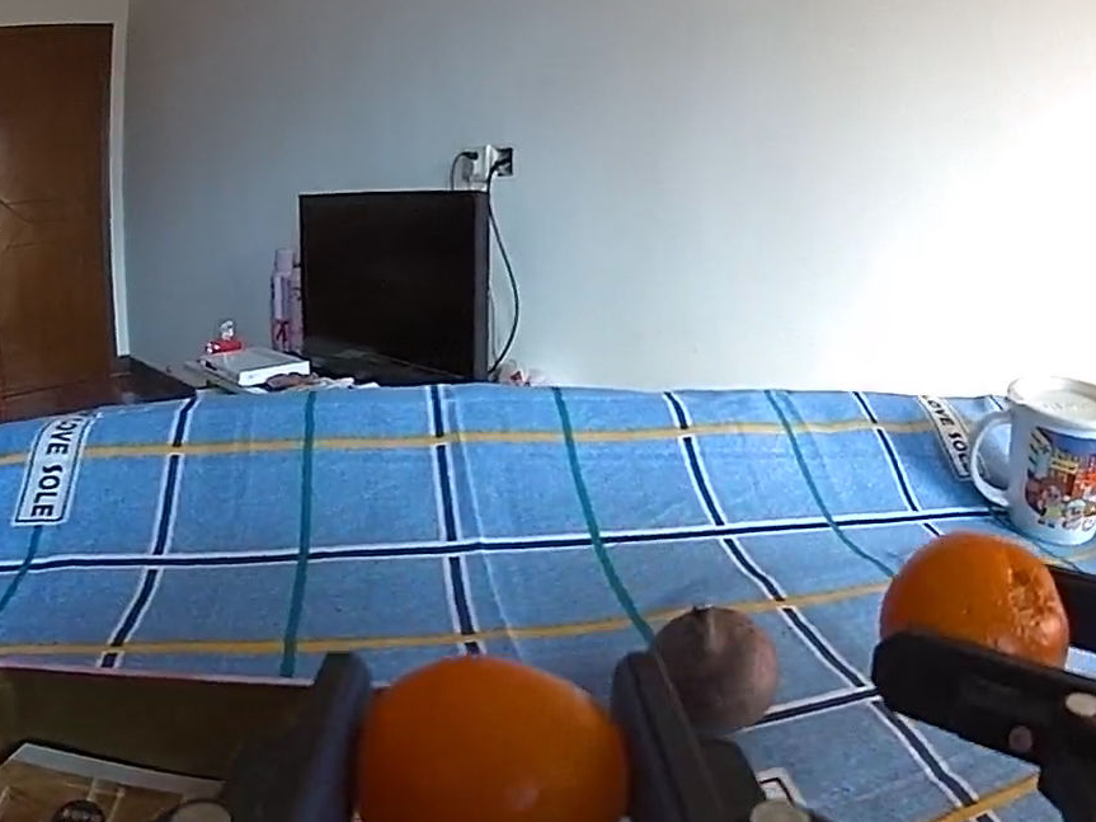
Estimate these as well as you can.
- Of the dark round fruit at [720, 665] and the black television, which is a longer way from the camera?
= black television
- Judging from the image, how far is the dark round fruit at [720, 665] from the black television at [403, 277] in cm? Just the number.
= 170.1
